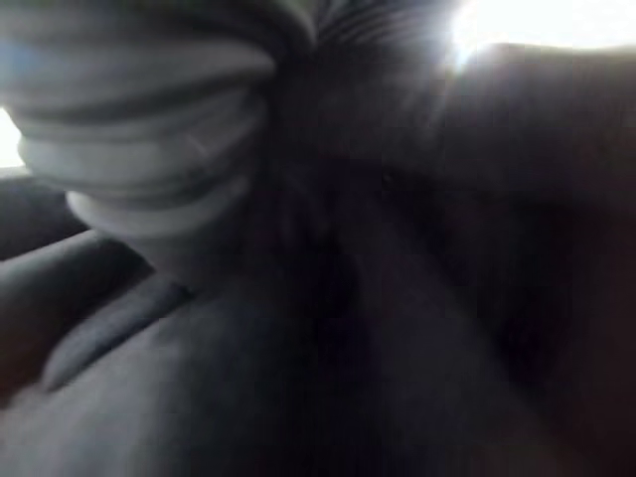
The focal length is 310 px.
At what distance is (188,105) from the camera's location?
80 millimetres

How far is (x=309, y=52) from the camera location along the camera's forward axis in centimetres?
8.4

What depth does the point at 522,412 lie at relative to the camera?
0.261 feet

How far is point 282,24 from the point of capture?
0.239 feet

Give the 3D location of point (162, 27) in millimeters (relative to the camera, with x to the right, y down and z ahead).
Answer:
(-30, -49, 69)

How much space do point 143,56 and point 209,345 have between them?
0.07 metres

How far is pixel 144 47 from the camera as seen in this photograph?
70 millimetres

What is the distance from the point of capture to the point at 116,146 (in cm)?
8.3

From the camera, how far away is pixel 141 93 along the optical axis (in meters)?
0.07

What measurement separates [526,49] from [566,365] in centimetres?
7.4

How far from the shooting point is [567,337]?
0.08 m

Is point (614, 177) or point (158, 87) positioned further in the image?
point (158, 87)

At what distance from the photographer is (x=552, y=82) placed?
64mm

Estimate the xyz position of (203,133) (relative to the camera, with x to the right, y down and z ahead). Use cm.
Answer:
(-2.7, -3.2, 8.5)

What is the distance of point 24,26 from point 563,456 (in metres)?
0.15

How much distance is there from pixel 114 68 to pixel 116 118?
0.01m

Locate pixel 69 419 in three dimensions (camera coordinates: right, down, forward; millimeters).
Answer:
(-55, 39, 74)

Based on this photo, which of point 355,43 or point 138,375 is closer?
point 138,375

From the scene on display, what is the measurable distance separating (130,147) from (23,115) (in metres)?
0.03
